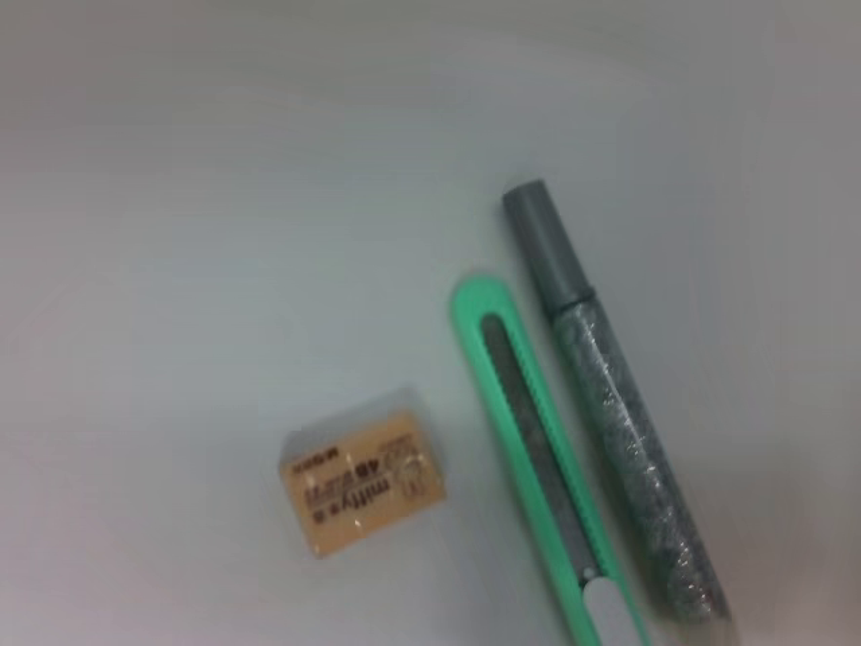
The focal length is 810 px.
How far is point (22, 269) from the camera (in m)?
0.182
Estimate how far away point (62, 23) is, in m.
0.195
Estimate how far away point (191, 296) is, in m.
0.189
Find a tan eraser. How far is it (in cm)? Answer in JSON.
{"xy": [362, 471], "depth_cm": 17.8}
